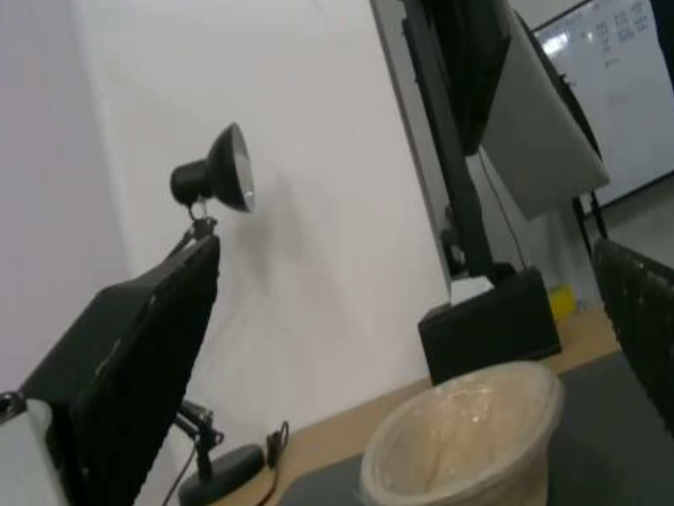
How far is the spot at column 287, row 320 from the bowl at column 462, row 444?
about 599 millimetres
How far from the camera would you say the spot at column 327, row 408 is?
about 922 millimetres
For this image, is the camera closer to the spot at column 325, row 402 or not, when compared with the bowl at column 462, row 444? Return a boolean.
false
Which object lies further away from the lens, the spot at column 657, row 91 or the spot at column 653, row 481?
the spot at column 657, row 91
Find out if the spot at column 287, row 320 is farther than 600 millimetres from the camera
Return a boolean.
true
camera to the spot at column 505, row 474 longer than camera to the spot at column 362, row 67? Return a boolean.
false
